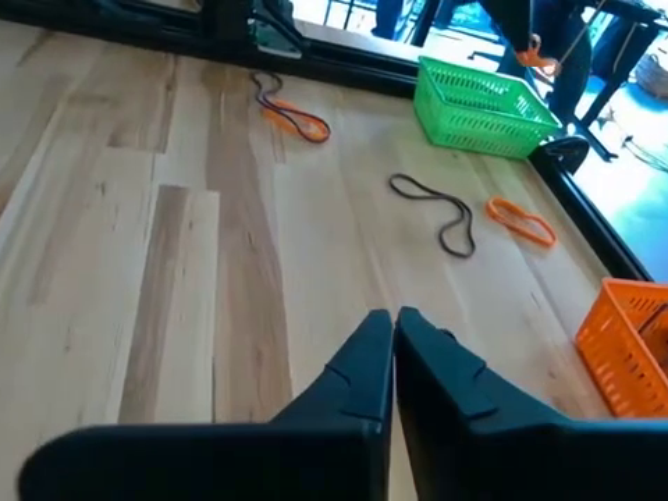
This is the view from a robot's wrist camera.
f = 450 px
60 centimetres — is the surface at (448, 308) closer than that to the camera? yes
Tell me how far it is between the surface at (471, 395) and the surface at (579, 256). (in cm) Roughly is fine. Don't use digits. forty-two centimetres
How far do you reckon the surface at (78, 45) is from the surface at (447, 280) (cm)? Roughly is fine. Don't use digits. forty-two centimetres
